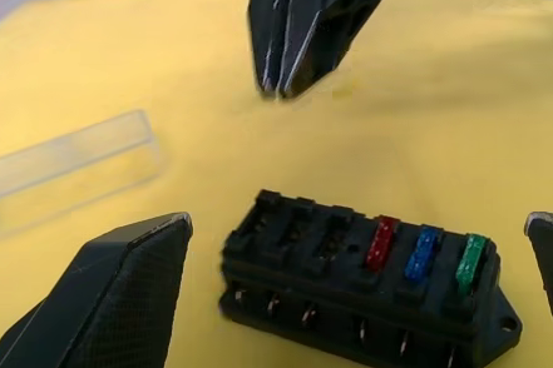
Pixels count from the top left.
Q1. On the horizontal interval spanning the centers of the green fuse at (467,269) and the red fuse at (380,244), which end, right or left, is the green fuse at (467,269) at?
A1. right

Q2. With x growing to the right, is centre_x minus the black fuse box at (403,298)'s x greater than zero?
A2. no

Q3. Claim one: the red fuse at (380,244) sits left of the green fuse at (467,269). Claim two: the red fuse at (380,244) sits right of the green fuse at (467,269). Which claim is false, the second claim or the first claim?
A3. the second claim

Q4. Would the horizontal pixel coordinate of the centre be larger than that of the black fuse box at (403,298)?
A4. no

